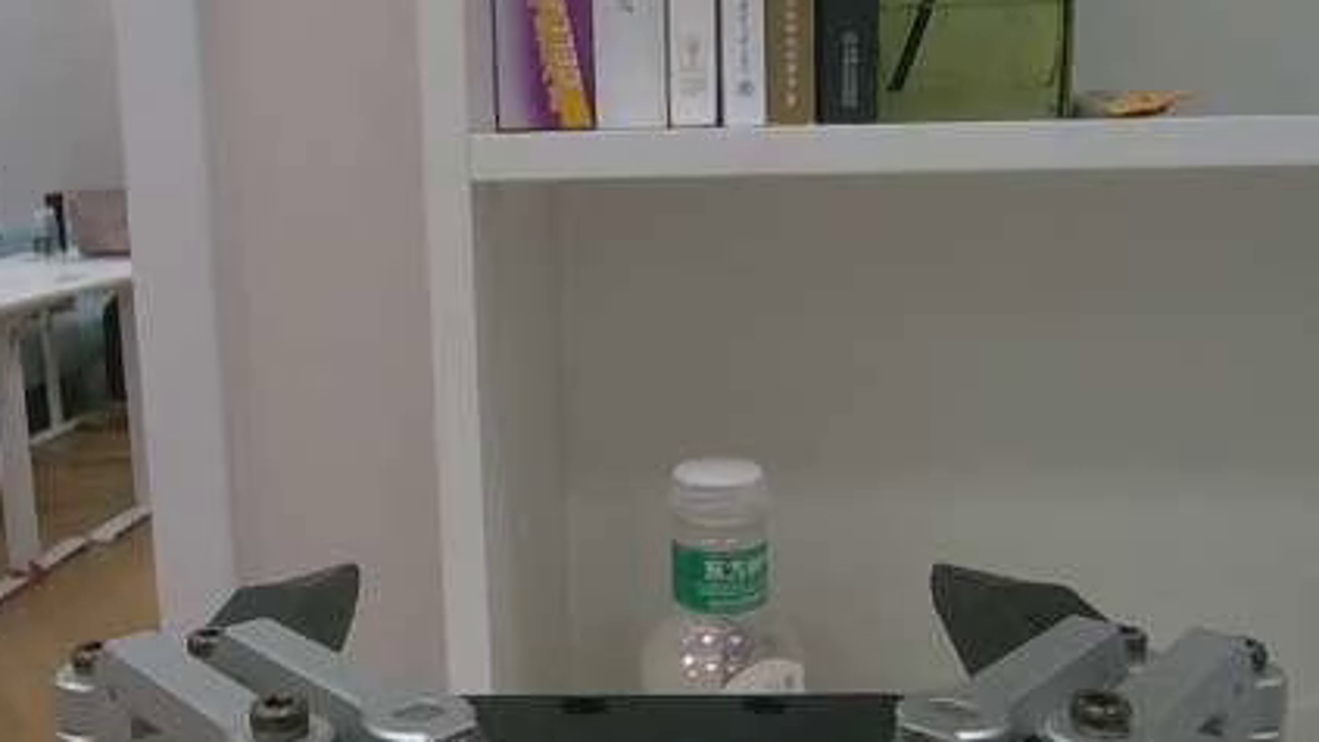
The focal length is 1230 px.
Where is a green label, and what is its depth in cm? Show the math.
Position in the image: (721, 584)
Edges: (675, 578), (765, 578)
Apparent size = 765 - 675 = 90 px
True size ≈ 3.8 cm
Distance from the camera = focal length × true size / apparent size = 1230 × 3.8 / 90 = 51.9 cm
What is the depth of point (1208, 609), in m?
0.70
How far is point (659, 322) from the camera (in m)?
0.71
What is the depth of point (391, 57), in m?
0.72
